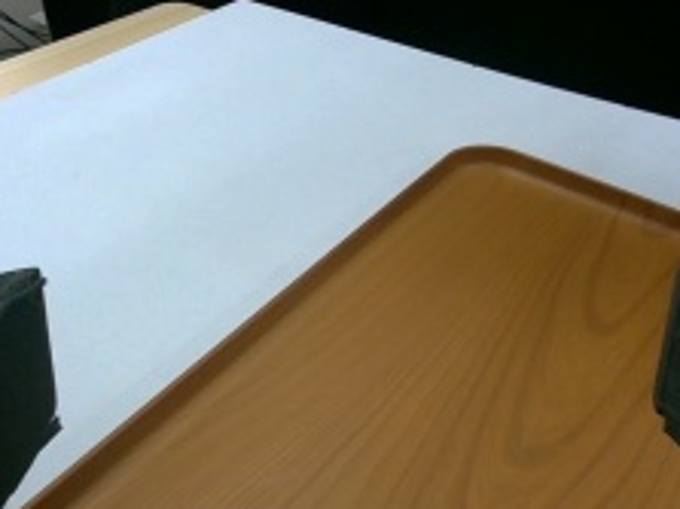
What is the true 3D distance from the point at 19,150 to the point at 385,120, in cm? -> approx. 25.4 cm
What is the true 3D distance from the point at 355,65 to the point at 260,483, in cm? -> approx. 40.5 cm
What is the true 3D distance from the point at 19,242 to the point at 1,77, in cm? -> approx. 25.2 cm
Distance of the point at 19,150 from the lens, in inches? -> approx. 16.6 in
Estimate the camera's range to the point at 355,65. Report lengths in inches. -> approx. 22.1 in
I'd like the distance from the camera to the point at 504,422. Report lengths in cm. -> approx. 27.4 cm
